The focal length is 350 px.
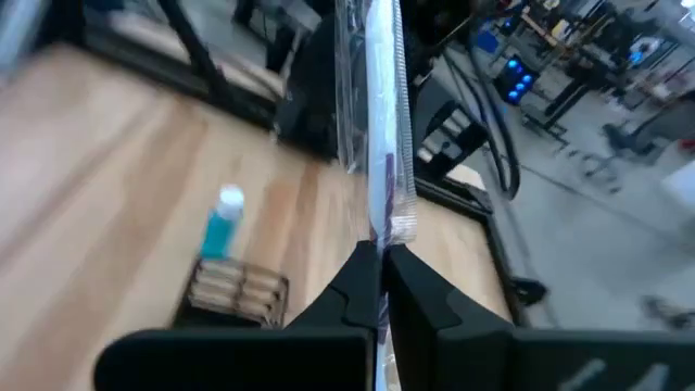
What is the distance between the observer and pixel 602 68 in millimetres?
4334

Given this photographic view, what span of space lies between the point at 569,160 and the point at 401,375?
5.063 metres

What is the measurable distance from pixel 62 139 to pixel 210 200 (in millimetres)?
170

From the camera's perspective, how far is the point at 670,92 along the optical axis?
4152mm

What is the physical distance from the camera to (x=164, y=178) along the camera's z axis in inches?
16.37

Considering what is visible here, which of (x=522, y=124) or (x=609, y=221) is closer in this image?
(x=609, y=221)

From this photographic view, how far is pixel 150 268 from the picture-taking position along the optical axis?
0.341 metres

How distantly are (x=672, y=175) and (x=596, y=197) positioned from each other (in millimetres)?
1907

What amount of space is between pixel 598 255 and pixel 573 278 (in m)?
0.653

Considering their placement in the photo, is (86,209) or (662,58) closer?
(86,209)

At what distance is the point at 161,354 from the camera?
3.6cm

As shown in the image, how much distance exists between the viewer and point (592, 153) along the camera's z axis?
458.2 centimetres

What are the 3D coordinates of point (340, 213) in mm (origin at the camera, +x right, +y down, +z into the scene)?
(-10, 24, 516)

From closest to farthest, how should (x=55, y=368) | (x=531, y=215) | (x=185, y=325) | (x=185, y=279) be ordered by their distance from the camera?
(x=55, y=368)
(x=185, y=325)
(x=185, y=279)
(x=531, y=215)

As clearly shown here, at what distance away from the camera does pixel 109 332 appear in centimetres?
29.1

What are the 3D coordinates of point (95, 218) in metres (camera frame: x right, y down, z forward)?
(-0.250, 0.022, 0.347)

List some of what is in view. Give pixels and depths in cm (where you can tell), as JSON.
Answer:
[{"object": "holder", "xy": [240, 288], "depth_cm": 37.0}, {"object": "wrapper", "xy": [373, 98]}]

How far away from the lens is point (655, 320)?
264.4cm
